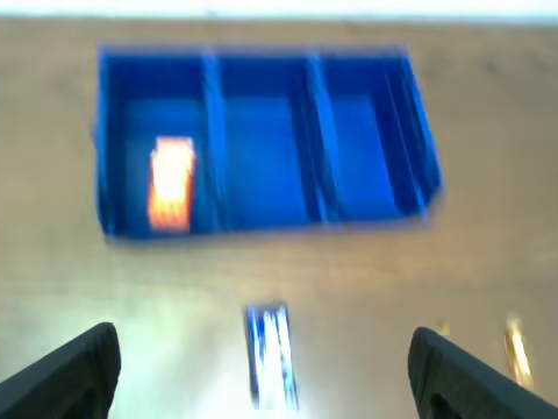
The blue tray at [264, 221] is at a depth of 15.2 inches.
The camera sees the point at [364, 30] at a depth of 20.2 inches.
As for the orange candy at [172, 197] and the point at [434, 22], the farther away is the point at [434, 22].
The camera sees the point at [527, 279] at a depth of 17.4 inches.
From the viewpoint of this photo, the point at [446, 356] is 3.0 inches away.
